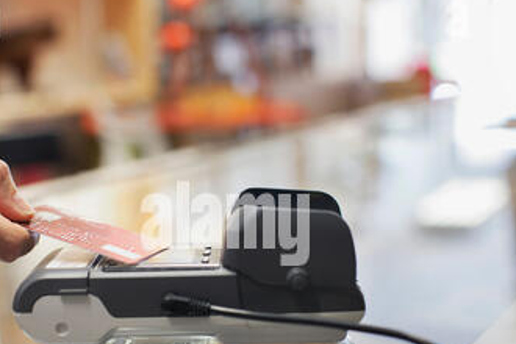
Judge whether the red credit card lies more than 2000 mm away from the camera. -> Nope
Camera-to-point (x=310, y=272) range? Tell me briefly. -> The photo places point (x=310, y=272) at a depth of 664 mm.
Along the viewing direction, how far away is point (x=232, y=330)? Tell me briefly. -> The distance between the lens and point (x=232, y=330) is 668 mm.
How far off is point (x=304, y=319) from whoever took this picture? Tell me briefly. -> Point (x=304, y=319) lies at roughly 651 mm from the camera.
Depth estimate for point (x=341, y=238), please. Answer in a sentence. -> Seen from the camera, point (x=341, y=238) lies at a depth of 665 mm.
